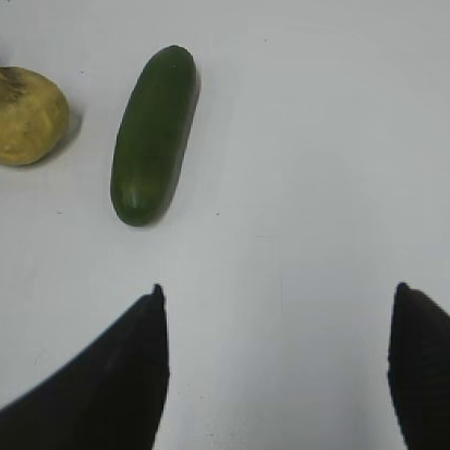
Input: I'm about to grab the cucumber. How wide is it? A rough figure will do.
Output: ~53 mm.
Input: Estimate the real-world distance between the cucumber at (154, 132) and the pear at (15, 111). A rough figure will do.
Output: ~96 mm.
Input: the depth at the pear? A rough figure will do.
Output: ~385 mm.
